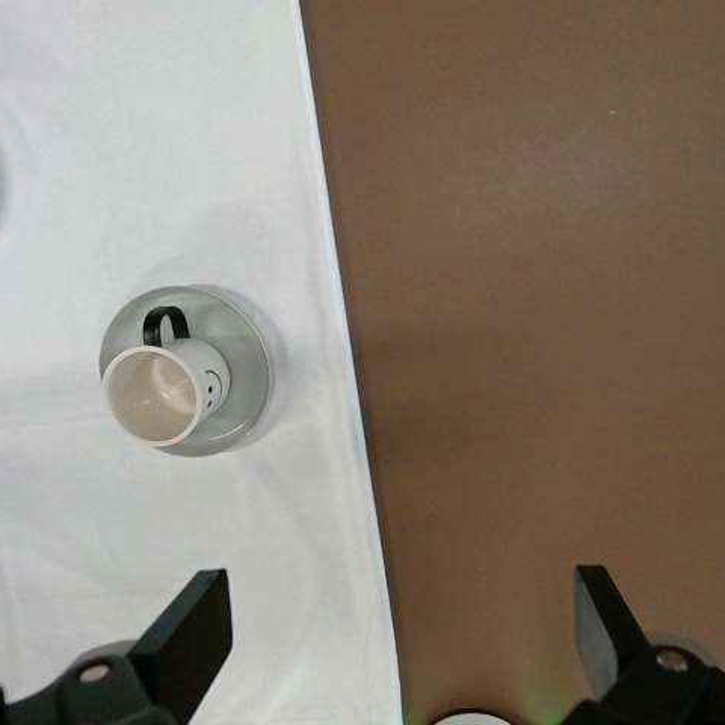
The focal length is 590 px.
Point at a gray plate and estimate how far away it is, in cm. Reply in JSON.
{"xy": [218, 323], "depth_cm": 60.8}
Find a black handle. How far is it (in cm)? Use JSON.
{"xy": [154, 320], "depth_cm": 55.3}
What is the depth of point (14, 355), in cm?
63.2
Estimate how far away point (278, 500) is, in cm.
64.7
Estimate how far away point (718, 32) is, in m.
0.533
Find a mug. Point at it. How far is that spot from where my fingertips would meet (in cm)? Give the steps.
Where the fingertips would meet: pixel (403, 577), depth ≈ 16.4 cm
Mug: pixel (168, 385), depth ≈ 61.9 cm
Ahead = object depth - fingertip depth = 61.9 - 16.4 = 45.5 cm
Right of the fingertips ≈ -28.0 cm
Down from the fingertips ≈ -3.7 cm
Straight-line distance = sqrt(ahead^2 + right^2 + down^2) = sqrt(45.5^2 + (-28.0)^2 + (-3.7)^2) = 53.6 cm
